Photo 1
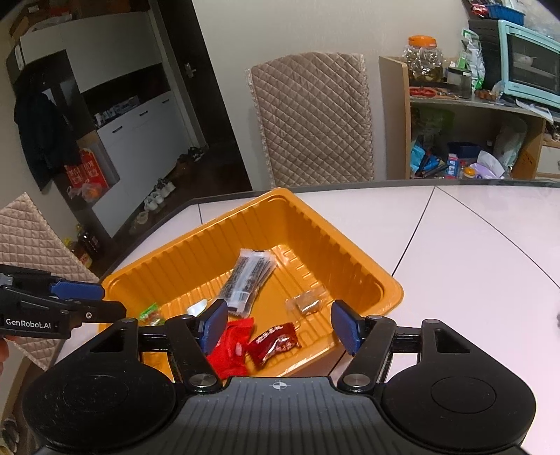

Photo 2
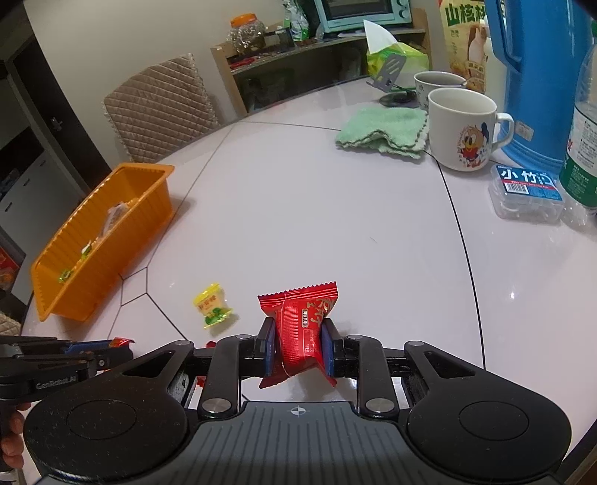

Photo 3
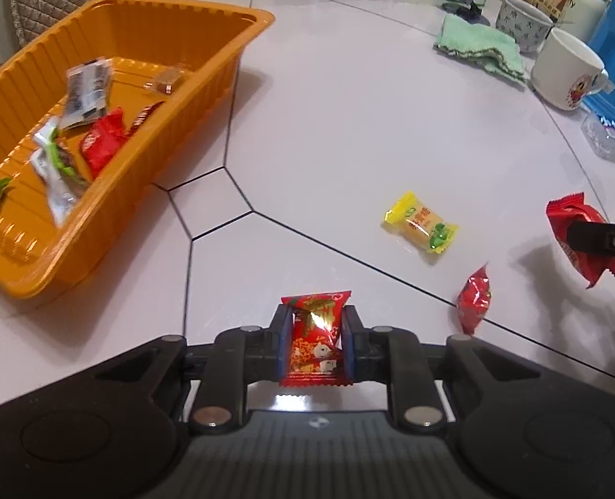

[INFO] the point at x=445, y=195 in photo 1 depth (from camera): 13.8 inches
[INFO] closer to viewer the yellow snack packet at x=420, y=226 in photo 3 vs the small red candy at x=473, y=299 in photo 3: the small red candy
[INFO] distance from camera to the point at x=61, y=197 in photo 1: 63.2 inches
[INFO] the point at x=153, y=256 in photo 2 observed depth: 13.1 inches
